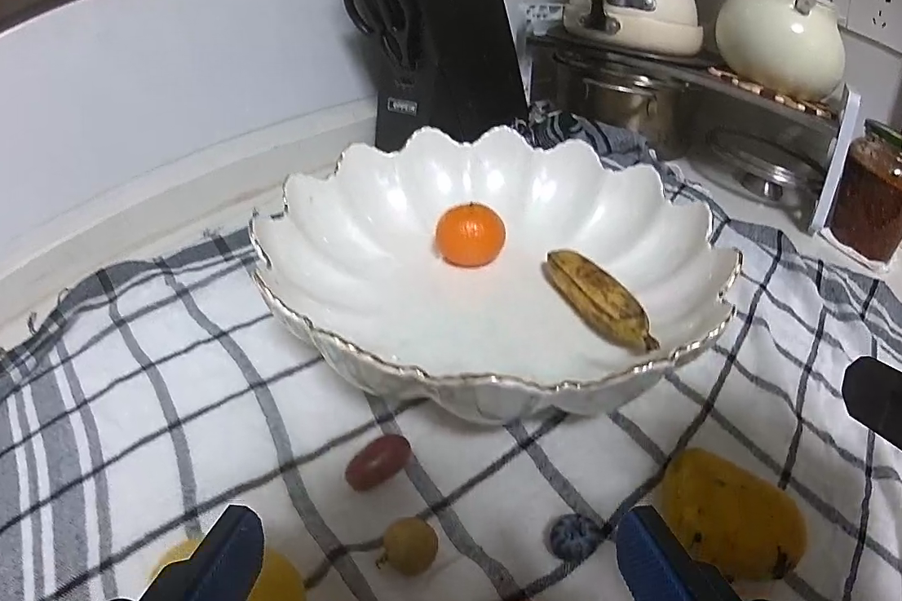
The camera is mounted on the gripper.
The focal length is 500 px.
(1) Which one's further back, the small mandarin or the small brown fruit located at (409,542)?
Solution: the small mandarin
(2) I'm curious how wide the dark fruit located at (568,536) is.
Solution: 2.2 cm
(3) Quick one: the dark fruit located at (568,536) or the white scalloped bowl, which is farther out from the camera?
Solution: the white scalloped bowl
